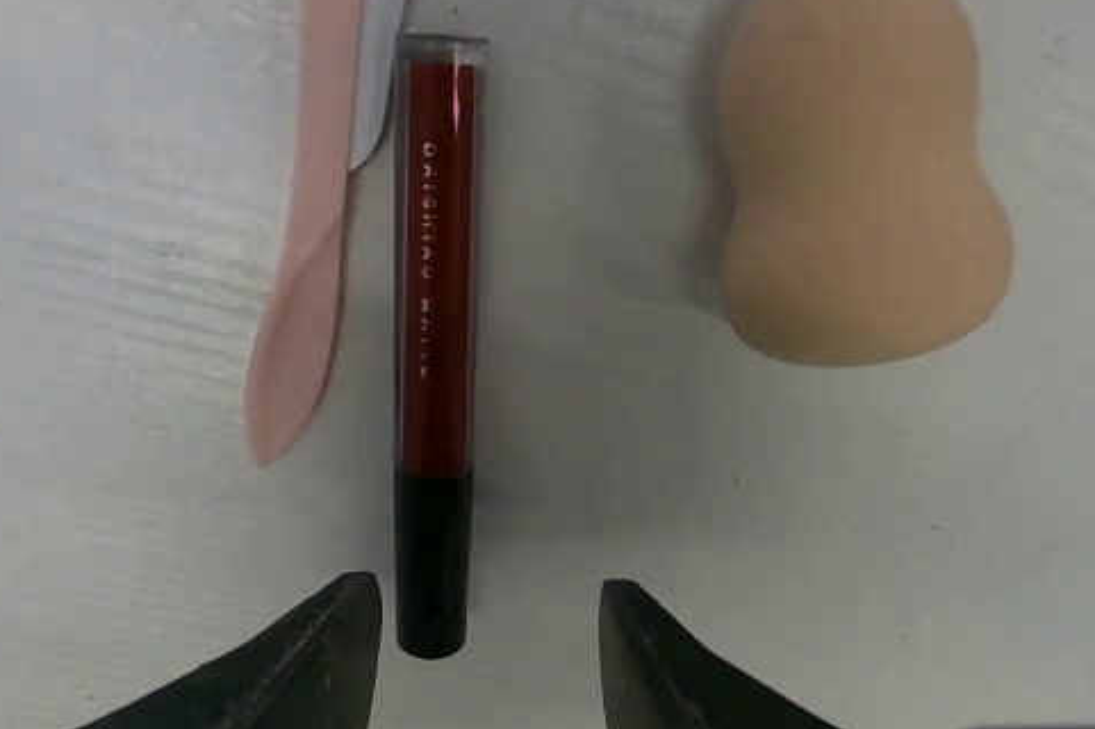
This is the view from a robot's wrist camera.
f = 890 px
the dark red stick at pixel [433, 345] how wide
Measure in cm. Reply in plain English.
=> The dark red stick at pixel [433, 345]: about 1.2 cm.
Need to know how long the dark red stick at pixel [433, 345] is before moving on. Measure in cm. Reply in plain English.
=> Roughly 10.2 cm at its longest.
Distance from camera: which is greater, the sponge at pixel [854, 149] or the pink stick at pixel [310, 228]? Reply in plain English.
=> Looks like the pink stick.
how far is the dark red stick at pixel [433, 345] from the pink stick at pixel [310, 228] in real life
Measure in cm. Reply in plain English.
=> I'd say 2.6 cm.
